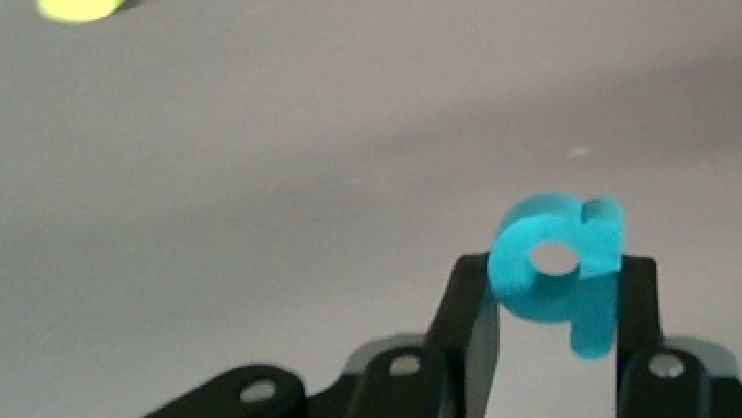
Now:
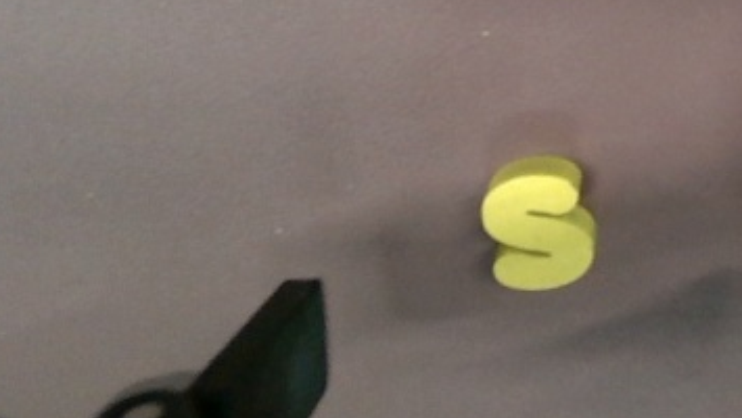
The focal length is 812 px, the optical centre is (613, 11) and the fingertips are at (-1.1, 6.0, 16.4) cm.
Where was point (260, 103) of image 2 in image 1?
out of view
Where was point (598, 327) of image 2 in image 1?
[136, 56]
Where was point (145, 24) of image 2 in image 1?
out of view
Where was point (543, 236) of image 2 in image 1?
out of view
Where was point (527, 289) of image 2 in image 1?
[65, 19]
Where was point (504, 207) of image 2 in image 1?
out of view
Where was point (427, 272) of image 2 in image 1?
out of view
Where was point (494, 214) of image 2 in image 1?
out of view
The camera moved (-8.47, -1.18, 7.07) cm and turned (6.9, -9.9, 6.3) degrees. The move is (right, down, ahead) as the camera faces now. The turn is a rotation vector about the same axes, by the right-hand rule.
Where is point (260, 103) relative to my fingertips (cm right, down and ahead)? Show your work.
Match in image 1: out of view, so can't triangulate
Depth ≈ 15.4 cm
Right of the camera = (x - centre x) × depth / focal length = (260 - 613) × 15.4 / 812 = -6.7 cm
Down from the camera = (y - centre y) × depth / focal length = (103 - 11) × 15.4 / 812 = 1.7 cm
Offset = (right, down, depth) - fingertips = (-6.7, 1.7, 15.4) - (-1.1, 6.0, 16.4) = (-5.6, -4.3, -1.0) cm
Between the fingers? no
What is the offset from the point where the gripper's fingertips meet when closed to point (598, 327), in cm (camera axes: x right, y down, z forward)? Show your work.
Match in image 1: (136, 56)
Lens distortion: small
Corrected for the turn = (136, 56) rotated by (-6.9, 9.9, -6.3) degrees = (315, 189)
Parallax in x = 315 - 598 = -283 px
Pixels from centre = 315 - 613 = -298 px
Depth = (focal length × move right - pixels from centre × move ahead) / parallax = (812 × (-8.47) - (-298) × 7.07) / (-283) = (-6877.64 - (-2106.86)) / (-283) = -4770.78 / (-283) = 16.9 cm
Right of the camera = (x - centre x) × depth / focal length = (598 - 613) × 16.9 / 812 = -0.3 cm
Down from the camera = (y - centre y) × depth / focal length = (327 - 11) × 16.9 / 812 = 6.6 cm
Offset = (right, down, depth) - fingertips = (-0.3, 6.6, 16.9) - (-1.1, 6.0, 16.4) = (0.8, 0.6, 0.5) cm
Between the fingers? yes
